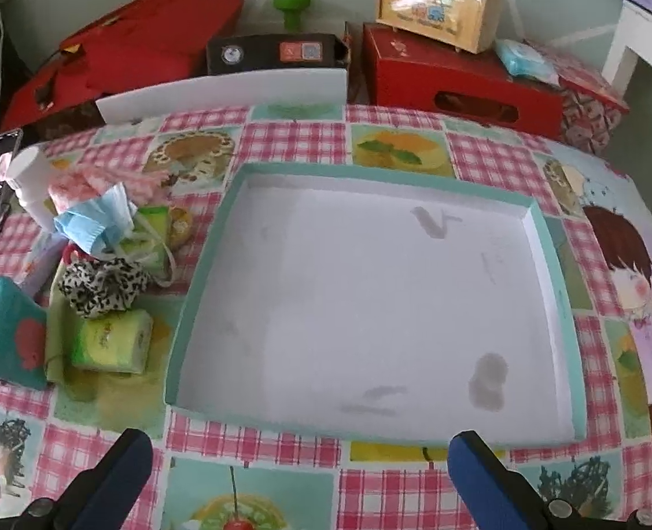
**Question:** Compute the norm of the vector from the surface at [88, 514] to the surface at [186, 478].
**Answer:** The distance from the surface at [88, 514] to the surface at [186, 478] is 0.168 meters.

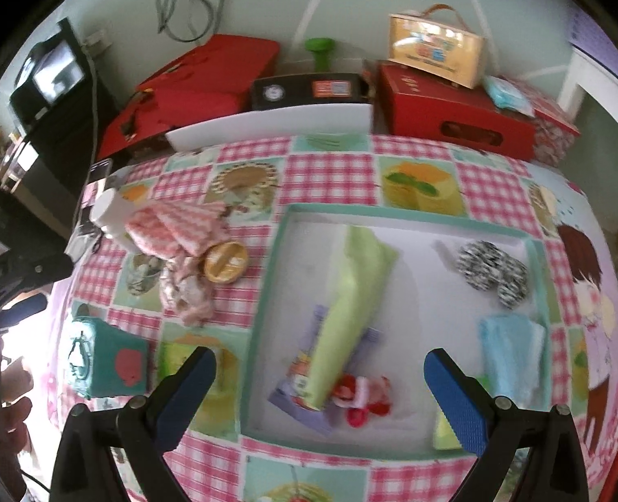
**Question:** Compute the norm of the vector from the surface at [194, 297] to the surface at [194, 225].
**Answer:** The distance from the surface at [194, 297] to the surface at [194, 225] is 0.090 meters.

